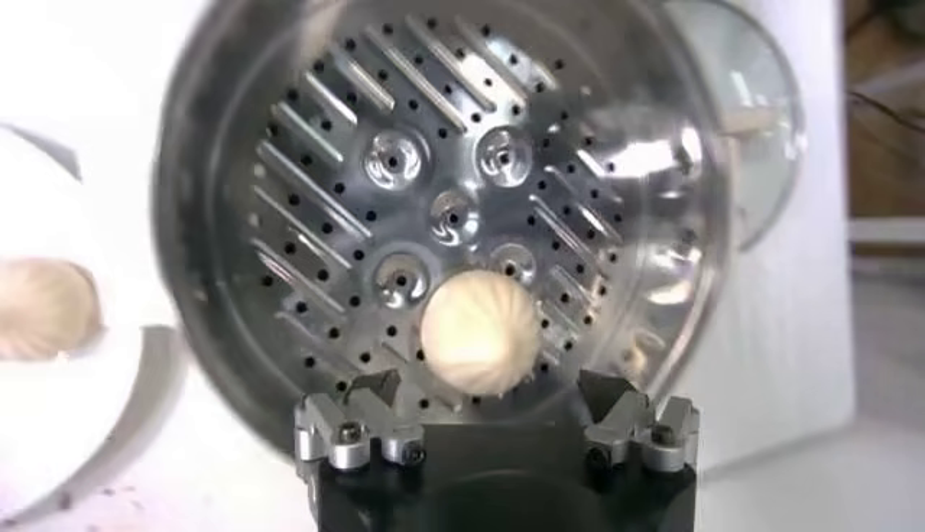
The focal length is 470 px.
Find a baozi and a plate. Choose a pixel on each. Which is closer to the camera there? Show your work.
Baozi: pixel (480, 333), depth: about 26.9 cm
Plate: pixel (85, 418), depth: about 35.7 cm
Comparison: 26.9 < 35.7
Answer: baozi
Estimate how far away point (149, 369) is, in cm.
38.6
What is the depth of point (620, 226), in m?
0.337
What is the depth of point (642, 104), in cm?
30.3
